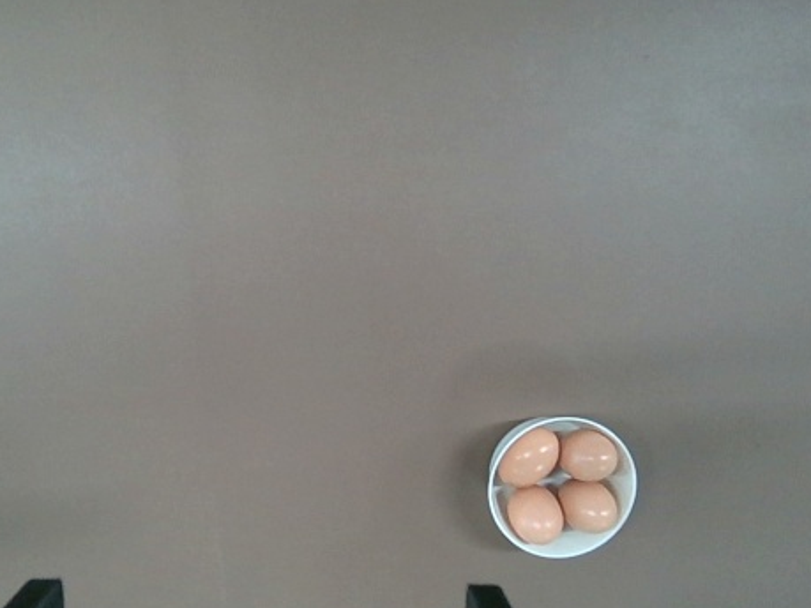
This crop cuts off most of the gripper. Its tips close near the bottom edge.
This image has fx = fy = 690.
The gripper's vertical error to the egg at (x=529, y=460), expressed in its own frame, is 72 mm down.
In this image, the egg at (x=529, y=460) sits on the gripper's right.
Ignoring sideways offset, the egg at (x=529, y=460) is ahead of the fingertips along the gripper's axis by 370 mm.
